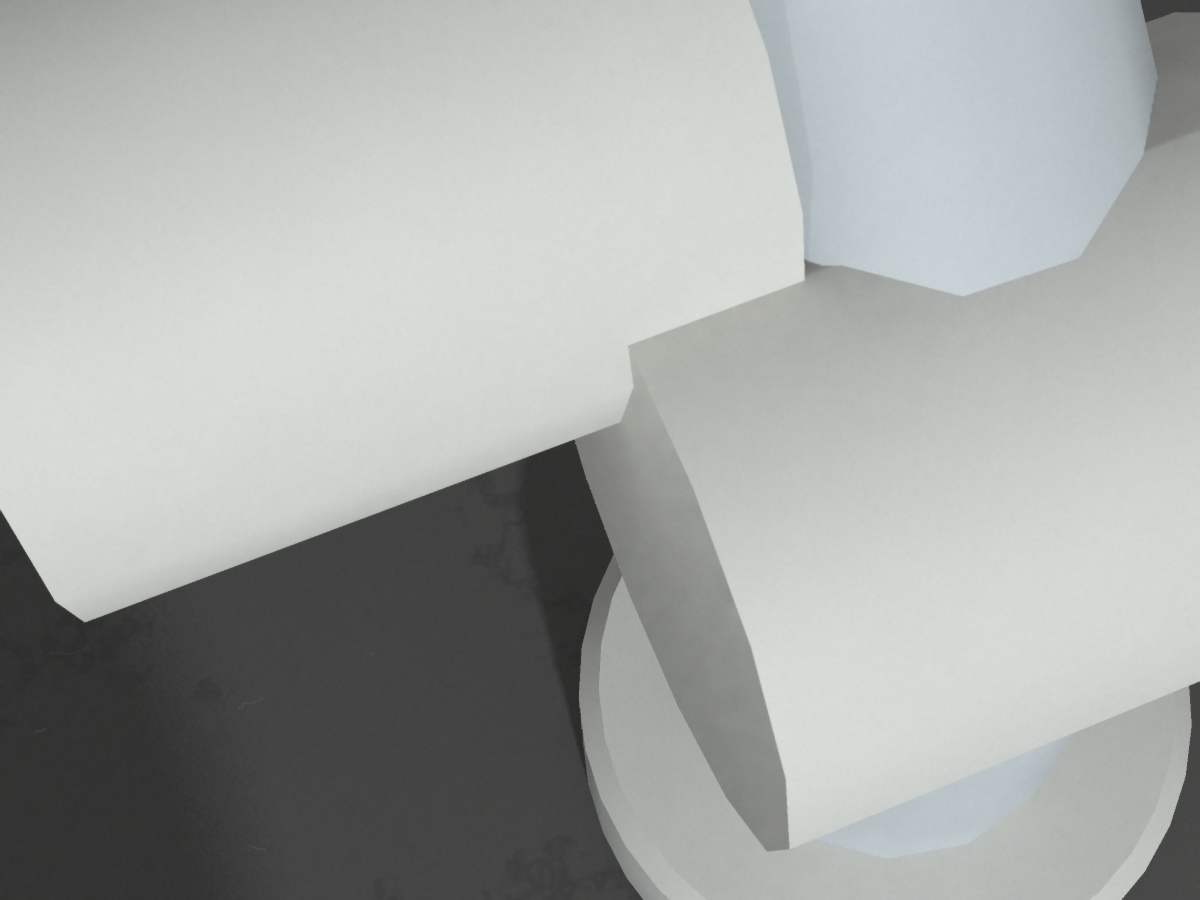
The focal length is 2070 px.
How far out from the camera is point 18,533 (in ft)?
0.781

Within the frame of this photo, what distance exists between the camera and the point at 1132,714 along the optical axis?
40.1cm

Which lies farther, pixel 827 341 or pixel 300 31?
pixel 827 341

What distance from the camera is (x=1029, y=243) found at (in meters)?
0.256

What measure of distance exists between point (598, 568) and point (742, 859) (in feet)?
0.280

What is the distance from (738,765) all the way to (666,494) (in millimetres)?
47

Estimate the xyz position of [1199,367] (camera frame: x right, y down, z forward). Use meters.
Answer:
(0.074, -0.010, 0.255)

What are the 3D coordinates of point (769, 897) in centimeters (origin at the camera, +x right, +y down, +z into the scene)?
(3.2, 8.4, 38.8)

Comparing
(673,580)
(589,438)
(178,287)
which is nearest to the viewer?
(178,287)

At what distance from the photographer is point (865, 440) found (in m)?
0.249

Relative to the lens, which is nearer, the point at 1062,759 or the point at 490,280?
the point at 490,280

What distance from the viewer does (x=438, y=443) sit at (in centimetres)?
25.4

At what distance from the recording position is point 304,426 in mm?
242

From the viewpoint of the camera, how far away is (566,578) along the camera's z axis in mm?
452

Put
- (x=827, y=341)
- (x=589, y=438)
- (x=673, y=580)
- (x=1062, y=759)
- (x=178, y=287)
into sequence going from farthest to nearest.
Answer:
(x=1062, y=759) > (x=589, y=438) > (x=673, y=580) > (x=827, y=341) > (x=178, y=287)

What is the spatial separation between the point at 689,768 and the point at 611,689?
2.2cm

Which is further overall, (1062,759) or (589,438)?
(1062,759)

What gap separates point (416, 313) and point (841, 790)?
84mm

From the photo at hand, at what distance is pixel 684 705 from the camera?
32.0 cm

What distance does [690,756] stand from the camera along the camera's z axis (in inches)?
15.73

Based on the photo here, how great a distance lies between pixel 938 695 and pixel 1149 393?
4.6cm

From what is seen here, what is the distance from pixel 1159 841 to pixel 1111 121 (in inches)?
7.22

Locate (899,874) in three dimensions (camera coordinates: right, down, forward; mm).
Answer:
(56, 80, 389)
